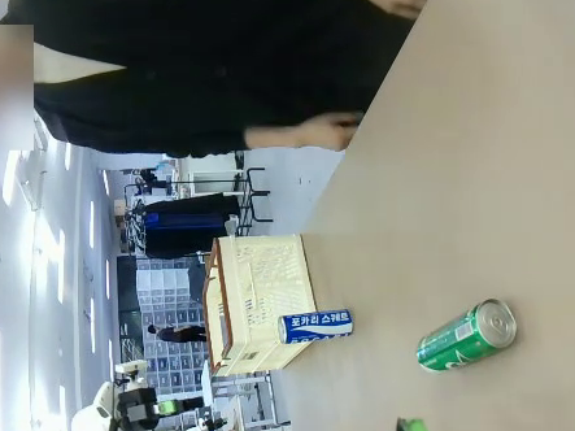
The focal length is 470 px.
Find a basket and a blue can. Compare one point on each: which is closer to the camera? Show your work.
Basket: at (260, 288), depth ≈ 103.4 cm
Blue can: at (314, 327), depth ≈ 84.9 cm
Compare the depths: 84.9 < 103.4
Answer: blue can
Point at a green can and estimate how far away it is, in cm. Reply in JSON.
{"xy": [466, 338], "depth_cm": 46.0}
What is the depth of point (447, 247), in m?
0.563
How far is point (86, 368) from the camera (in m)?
4.981
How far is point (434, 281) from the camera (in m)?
0.599
